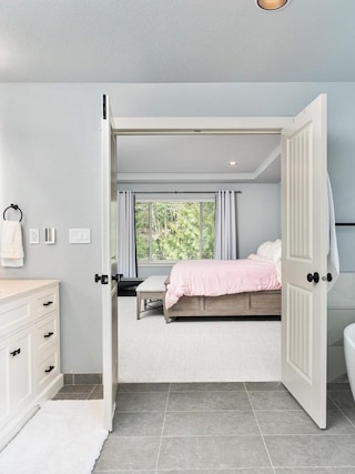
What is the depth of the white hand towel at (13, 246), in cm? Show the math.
Edge pixels: (12, 220), (12, 267)
Actual size ≈ 36.3 cm
Size in the image = 267 - 220 = 47 px
Focal length ≈ 320 px
Distance = focal length × actual size / size in the image = 320 × 36.3 / 47 = 247.1 cm
